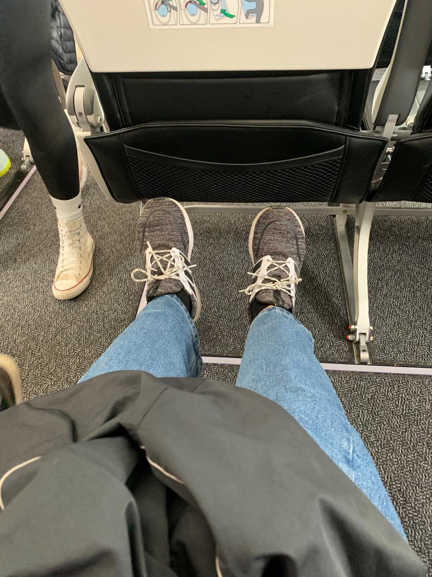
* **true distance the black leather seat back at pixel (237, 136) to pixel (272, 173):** 3 inches.
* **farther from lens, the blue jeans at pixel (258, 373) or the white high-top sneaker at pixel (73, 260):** The white high-top sneaker.
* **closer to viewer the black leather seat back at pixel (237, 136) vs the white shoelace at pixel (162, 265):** The black leather seat back.
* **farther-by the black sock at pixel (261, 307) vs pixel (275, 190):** 4 inches.
